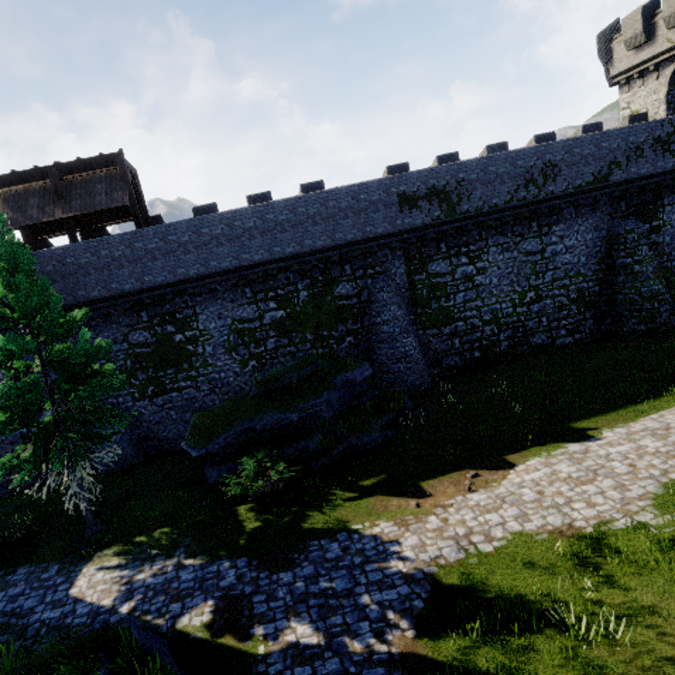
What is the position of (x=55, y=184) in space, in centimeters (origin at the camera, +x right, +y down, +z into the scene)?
(-1253, -678, 1913)

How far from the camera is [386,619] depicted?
939 cm

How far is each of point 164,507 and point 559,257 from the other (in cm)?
2253

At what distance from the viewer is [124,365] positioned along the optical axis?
20620 millimetres

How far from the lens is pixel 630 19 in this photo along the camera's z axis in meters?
28.7

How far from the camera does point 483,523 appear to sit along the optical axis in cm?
1192

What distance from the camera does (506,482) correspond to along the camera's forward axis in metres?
13.7

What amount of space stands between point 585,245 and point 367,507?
19361mm

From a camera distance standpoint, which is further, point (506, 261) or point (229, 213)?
point (506, 261)

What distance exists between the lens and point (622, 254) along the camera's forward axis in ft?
82.0

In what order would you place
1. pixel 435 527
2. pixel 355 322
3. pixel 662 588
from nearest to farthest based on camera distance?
pixel 662 588 < pixel 435 527 < pixel 355 322

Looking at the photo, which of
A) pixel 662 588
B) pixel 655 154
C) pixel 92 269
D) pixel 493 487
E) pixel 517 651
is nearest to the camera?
pixel 517 651

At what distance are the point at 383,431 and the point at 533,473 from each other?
5.52 meters

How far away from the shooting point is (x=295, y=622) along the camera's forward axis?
31.3ft

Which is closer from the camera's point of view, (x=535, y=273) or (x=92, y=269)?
(x=92, y=269)

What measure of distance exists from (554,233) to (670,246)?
6.93m

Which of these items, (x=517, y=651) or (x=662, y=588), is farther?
(x=662, y=588)

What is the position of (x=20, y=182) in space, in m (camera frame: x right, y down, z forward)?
(-14.78, -7.19, 19.91)

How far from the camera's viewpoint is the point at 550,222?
80.5 ft

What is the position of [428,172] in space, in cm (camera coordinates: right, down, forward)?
(418, -774, 2213)

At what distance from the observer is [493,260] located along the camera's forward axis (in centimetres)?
2414

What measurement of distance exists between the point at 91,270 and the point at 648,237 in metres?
28.3

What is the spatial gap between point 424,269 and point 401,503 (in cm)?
1304
